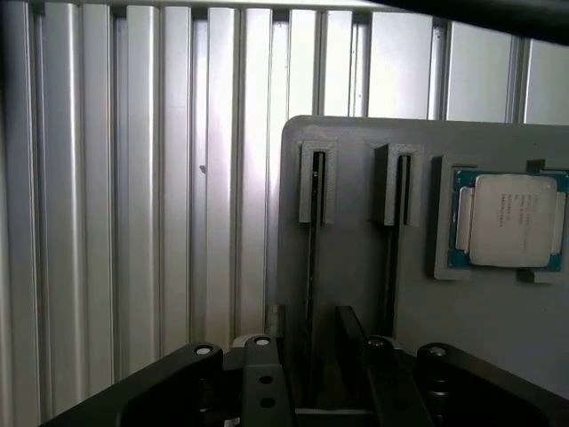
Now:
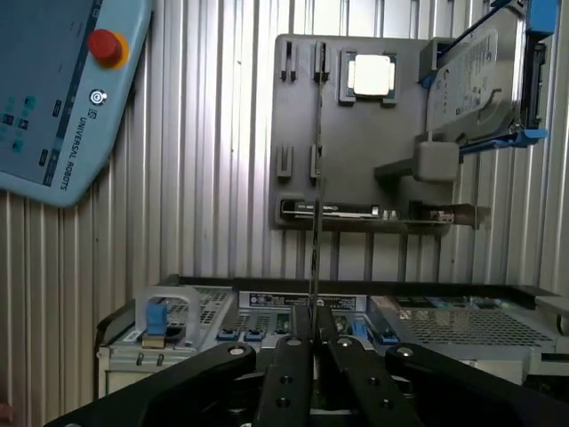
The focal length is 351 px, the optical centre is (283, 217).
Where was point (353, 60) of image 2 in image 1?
[469, 185]
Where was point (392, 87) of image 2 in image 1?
[557, 249]
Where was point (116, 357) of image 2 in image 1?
out of view
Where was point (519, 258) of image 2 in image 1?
out of view
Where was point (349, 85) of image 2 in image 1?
[459, 244]
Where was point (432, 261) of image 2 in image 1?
out of view
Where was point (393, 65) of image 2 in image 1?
[562, 197]
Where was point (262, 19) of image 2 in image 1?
[254, 78]
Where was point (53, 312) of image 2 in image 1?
out of view
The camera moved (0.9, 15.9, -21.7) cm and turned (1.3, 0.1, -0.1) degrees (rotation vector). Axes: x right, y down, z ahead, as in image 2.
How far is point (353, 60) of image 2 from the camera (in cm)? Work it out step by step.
Same point in image 1: (469, 185)
Lens distortion: small
With the camera's turn undone = (469, 185) rotated by (-1.3, -0.1, 0.1) degrees = (468, 193)
Parallax in y = 193 - 60 = 133 px
Pixels from centre = 193 - 217 = -24 px
Depth = (focal length * move down - pixels from centre * move ahead) / parallax = (351 * 15.9 - (-24) * (-21.7)) / 133 = (5580.9 - 520.8) / 133 = 5060.1 / 133 = 38.0 cm
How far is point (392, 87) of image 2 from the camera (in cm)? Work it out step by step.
Same point in image 1: (557, 249)
Lens distortion: small
With the camera's turn undone = (557, 249) rotated by (-1.3, -0.1, 0.1) degrees = (557, 257)
Parallax in y = 257 - 87 = 170 px
Pixels from centre = 257 - 217 = 40 px
Depth = (focal length * move down - pixels from centre * move ahead) / parallax = (351 * 15.9 - 40 * (-21.7)) / 170 = (5580.9 - (-868)) / 170 = 6448.9 / 170 = 37.9 cm
